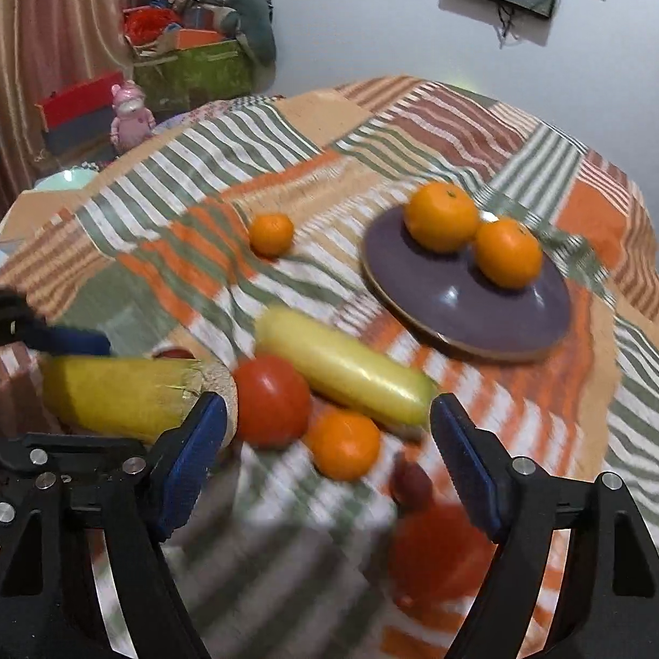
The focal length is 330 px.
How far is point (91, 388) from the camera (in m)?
0.12
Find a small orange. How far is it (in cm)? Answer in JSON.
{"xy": [344, 444], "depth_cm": 14.2}
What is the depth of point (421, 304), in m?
0.23
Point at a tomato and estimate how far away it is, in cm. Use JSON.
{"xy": [272, 400], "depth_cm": 14.2}
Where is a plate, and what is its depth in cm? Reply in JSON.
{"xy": [471, 309], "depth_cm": 23.9}
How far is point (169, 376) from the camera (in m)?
0.12
